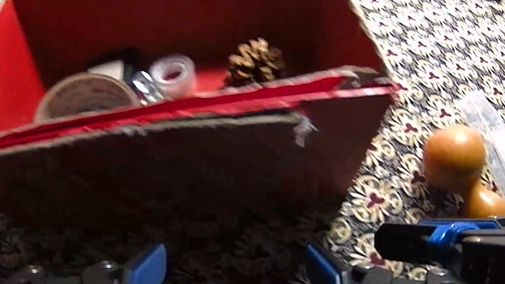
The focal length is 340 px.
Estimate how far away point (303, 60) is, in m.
0.324
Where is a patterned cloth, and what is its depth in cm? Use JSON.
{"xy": [436, 45], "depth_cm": 34.2}
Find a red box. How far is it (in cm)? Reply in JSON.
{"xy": [185, 164], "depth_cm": 18.5}
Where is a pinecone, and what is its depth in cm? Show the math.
Position in the image: (256, 62)
Opposite edges: (228, 64), (283, 59)
Apparent size = sqrt((283 - 228)^2 + (64 - 59)^2) = 55 px
Physical size: about 5.0 cm
Distance from the camera = focal length * physical size / apparent size = 340 * 5.0 / 55 = 30.9 cm
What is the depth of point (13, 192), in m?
0.199
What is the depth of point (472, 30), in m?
0.354
